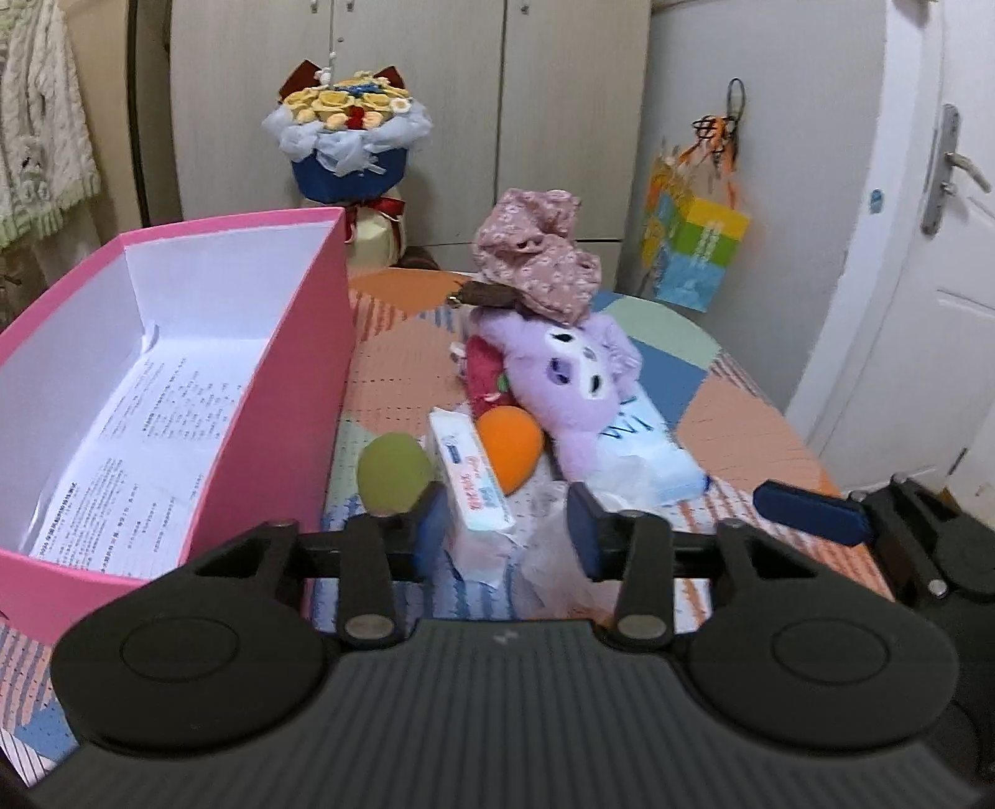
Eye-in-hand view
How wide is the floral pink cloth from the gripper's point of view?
0.074 meters
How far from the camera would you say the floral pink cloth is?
0.241 meters
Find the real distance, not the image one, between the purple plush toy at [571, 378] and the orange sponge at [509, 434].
0.044 meters
